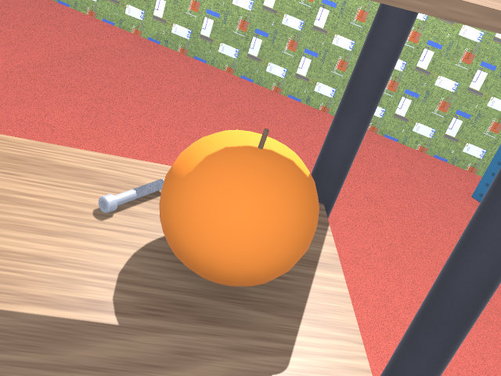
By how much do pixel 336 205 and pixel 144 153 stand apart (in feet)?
2.530

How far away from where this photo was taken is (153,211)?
40.8 cm

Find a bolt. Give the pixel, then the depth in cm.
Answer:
(127, 196), 40.1 cm

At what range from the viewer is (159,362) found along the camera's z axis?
0.323m

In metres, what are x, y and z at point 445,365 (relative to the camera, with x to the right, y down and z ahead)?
(0.080, 0.073, 0.302)

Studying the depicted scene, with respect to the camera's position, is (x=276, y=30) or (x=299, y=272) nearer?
(x=299, y=272)

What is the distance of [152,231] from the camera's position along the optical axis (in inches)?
15.51

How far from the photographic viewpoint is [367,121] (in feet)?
1.420

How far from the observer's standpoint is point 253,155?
0.343 m

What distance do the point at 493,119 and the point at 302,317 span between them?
314.2 centimetres

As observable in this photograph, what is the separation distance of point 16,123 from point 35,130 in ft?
0.252

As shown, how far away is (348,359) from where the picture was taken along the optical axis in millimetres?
358

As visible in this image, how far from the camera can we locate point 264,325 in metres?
0.361

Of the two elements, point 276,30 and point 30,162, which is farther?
point 276,30

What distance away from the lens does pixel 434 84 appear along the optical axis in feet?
10.854

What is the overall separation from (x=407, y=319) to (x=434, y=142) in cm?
122.7

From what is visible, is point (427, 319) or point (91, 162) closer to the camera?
point (427, 319)

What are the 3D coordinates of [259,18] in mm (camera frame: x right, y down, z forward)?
(41, -781, 3397)
